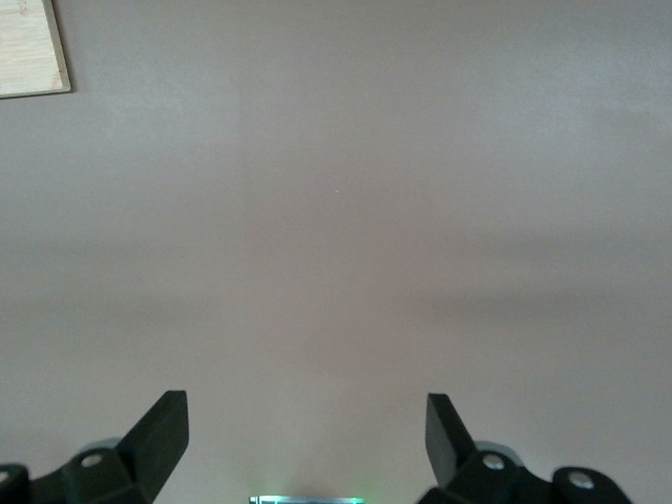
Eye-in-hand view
> Could you estimate how far the spot at column 630, row 392 is from the camera?
Options: 44.1 inches | 78.3 inches | 24.8 inches | 13.9 inches
24.8 inches
> Estimate the camera's range to the spot at column 338, row 247.
Options: 22.8 inches | 12.4 inches
22.8 inches
> Could you estimate how far the spot at column 484, row 368 is from the camera?
Options: 47.2 inches | 24.6 inches | 90.6 inches
24.6 inches
> How far back from the lens is the spot at column 119, row 449?
Options: 2.3 inches | 4.5 inches
4.5 inches
> For this image, determine the depth of the spot at column 471, row 130.
Options: 21.1 inches | 12.0 inches
21.1 inches
